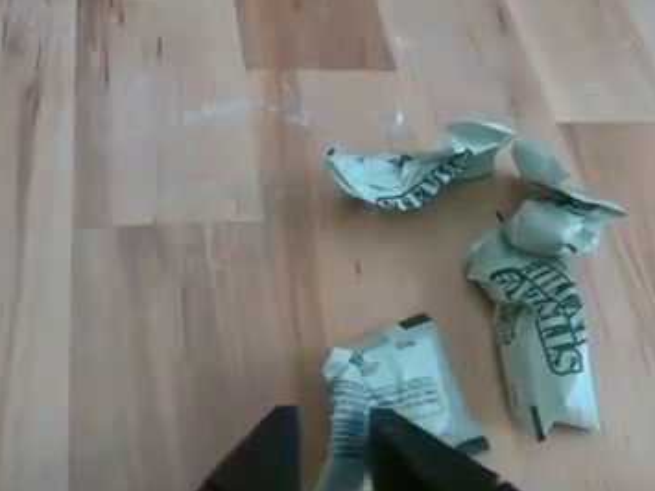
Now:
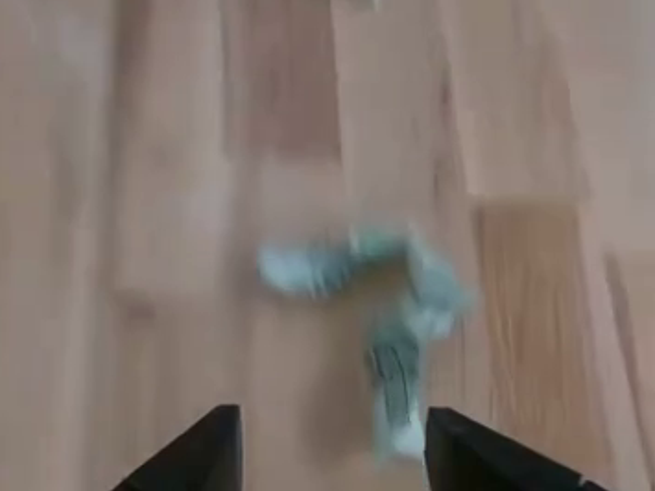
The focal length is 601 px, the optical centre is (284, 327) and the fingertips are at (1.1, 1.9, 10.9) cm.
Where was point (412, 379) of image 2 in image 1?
[575, 308]
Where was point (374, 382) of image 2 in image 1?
[504, 314]
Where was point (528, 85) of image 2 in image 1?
[587, 10]
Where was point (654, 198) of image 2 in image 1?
out of view
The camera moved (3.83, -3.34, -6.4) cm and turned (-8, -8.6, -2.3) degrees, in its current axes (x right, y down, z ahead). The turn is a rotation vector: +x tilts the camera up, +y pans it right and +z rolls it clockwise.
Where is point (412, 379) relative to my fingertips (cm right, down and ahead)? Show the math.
Same point in image 1: (575, 308)
Lens distortion: small
Without the rotation = (575, 308) rotated by (8, 8.6, 2.3) degrees = (704, 232)
Disparity in x = 704 - 412 = 292 px
Pixels from centre = 704 - 284 = 420 px
Depth = (focal length * move right - pixels from centre * move ahead) / disparity = (601 * 3.83 - 420 * (-6.4)) / 292 = (2301.83 - (-2688)) / 292 = 4989.83 / 292 = 17.1 cm
Right of the camera = (x - centre x) * depth / focal length = (412 - 284) * 17.1 / 601 = 3.6 cm
Down from the camera = (y - centre y) * depth / focal length = (379 - 327) * 17.1 / 601 = 1.5 cm
From the fingertips = (right, down, depth) - fingertips = (3.6, 1.5, 17.1) - (1.1, 1.9, 10.9) = (2.5, -0.4, 6.2) cm
Between the fingers? no
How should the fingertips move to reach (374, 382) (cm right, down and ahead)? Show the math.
Same point in image 1: (504, 314)
Lens distortion: small
Without the rotation = (504, 314) rotated by (8, 8.6, 2.3) degrees = (619, 237)
Disparity in x = 619 - 374 = 245 px
Pixels from centre = 619 - 284 = 335 px
Depth = (focal length * move right - pixels from centre * move ahead) / disparity = (601 * 3.83 - 335 * (-6.4)) / 245 = (2301.83 - (-2144)) / 245 = 4445.83 / 245 = 18.1 cm
Right of the camera = (x - centre x) * depth / focal length = (374 - 284) * 18.1 / 601 = 2.7 cm
Down from the camera = (y - centre y) * depth / focal length = (382 - 327) * 18.1 / 601 = 1.7 cm
From the fingertips = (right, down, depth) - fingertips = (2.7, 1.7, 18.1) - (1.1, 1.9, 10.9) = (1.6, -0.2, 7.2) cm
Between the fingers? no
